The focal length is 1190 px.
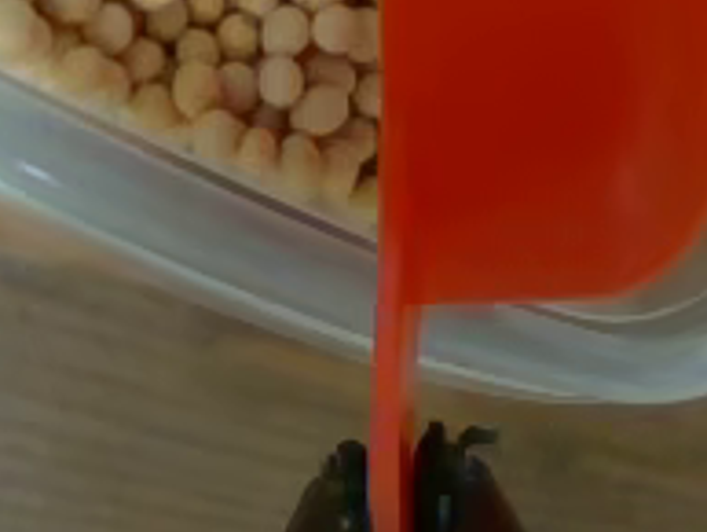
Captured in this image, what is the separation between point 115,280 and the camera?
19.2 centimetres

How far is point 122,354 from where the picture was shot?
0.194 metres

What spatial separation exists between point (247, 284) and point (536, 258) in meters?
0.043

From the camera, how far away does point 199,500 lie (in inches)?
8.01

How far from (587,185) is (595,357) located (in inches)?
2.15

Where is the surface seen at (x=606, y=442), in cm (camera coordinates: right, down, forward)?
(4.9, 3.3, 23.4)

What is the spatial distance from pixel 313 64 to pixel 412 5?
6.7 cm

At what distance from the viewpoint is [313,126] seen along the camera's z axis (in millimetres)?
155

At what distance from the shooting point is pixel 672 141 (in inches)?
3.75

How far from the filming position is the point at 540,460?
0.229 metres

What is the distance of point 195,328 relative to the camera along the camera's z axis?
0.199m

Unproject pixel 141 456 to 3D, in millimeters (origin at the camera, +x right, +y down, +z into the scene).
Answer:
(-34, 30, 198)

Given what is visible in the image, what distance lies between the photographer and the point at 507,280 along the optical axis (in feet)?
0.327

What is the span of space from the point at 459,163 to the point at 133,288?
0.110m

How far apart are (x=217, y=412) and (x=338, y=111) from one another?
0.222ft

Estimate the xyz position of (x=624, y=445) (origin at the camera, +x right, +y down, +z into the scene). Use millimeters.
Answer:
(53, 34, 236)

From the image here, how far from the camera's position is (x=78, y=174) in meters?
0.123
